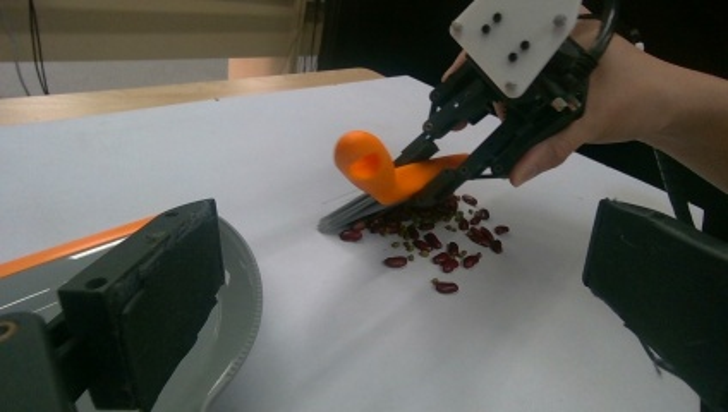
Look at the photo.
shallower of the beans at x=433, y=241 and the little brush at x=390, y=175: little brush
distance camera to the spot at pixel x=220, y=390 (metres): 0.146
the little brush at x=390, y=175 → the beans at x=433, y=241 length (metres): 0.094
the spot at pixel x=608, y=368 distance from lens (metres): 0.234
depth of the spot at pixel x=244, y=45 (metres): 1.628
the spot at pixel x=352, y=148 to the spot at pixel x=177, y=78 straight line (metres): 1.592
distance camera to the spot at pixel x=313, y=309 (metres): 0.222
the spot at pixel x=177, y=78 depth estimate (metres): 1.513
